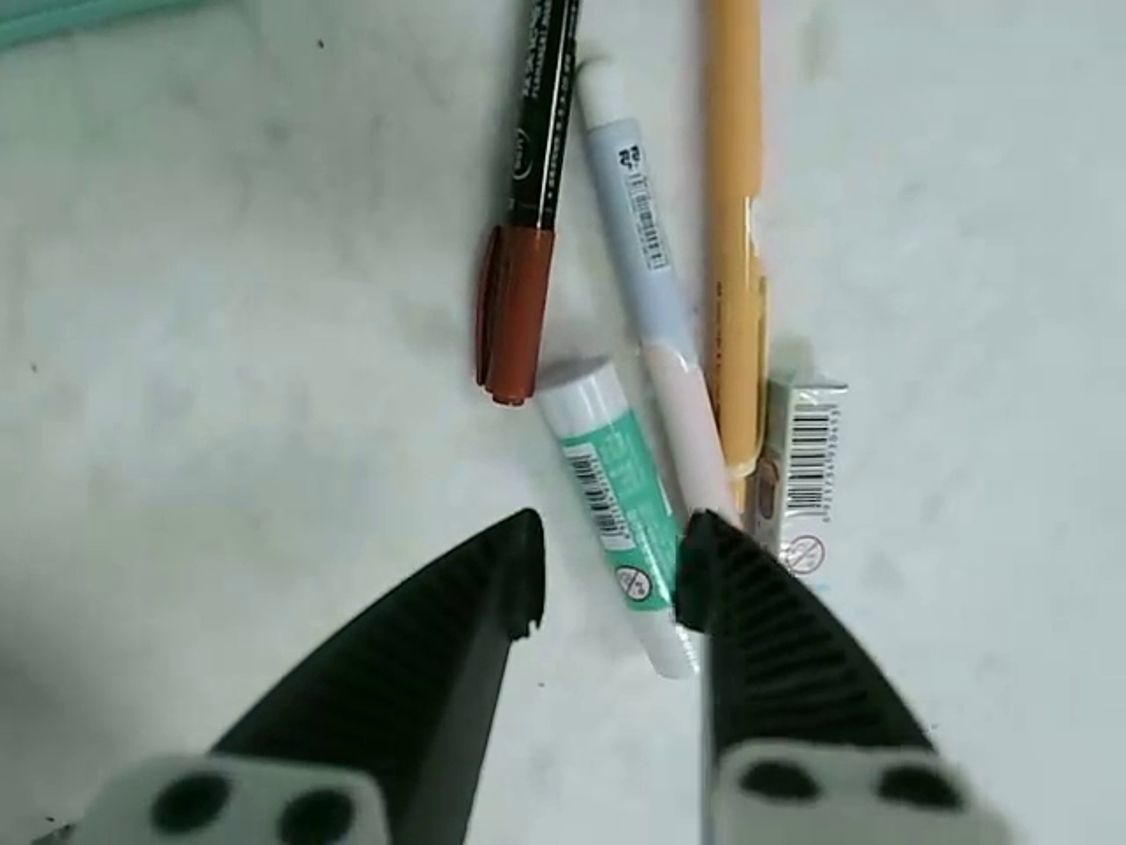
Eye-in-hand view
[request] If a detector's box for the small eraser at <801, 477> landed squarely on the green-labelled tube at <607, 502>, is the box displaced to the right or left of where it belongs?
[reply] left
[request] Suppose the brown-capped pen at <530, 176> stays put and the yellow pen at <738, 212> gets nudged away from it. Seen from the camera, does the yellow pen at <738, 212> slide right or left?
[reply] right
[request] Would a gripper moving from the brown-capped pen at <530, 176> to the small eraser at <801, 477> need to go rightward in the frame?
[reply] yes
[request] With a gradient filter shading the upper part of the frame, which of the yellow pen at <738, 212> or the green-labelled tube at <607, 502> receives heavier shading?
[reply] the yellow pen
